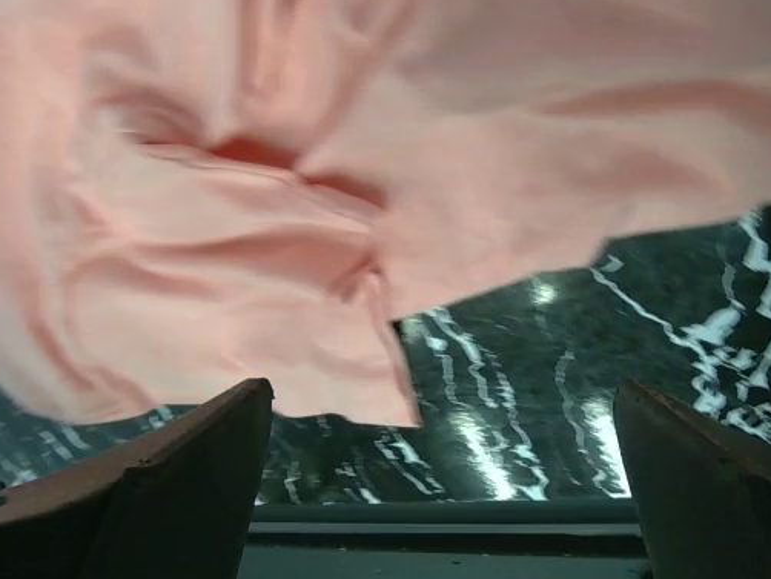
Taken left-right from the claw, the peach cloth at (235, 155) is located 8.1 cm left.
Moving straight along its axis, the tool tip reaches the level of the peach cloth after 11.9 cm.
